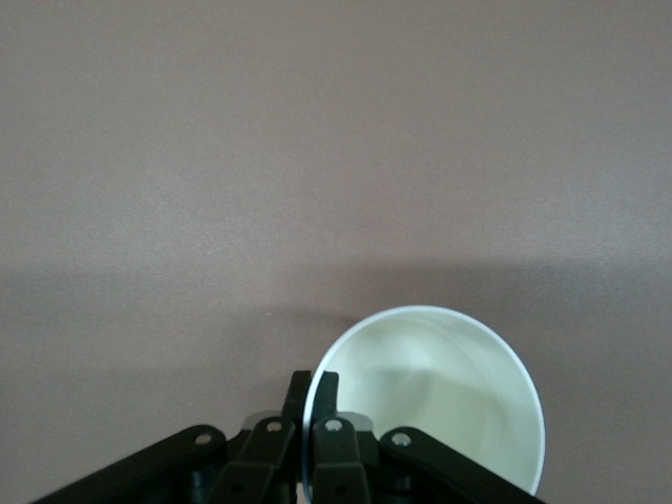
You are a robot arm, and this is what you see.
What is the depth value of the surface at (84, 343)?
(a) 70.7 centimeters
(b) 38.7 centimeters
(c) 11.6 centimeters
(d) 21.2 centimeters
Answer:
d
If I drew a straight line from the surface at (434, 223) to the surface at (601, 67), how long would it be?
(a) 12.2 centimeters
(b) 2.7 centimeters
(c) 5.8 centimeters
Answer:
a
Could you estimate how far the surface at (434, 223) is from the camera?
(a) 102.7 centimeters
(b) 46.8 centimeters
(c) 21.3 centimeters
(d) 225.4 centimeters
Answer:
c
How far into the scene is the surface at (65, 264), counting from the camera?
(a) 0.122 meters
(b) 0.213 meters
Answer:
b
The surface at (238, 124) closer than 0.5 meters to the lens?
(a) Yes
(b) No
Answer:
a
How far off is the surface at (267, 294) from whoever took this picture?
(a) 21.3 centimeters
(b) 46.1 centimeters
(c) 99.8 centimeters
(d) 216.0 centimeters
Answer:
a
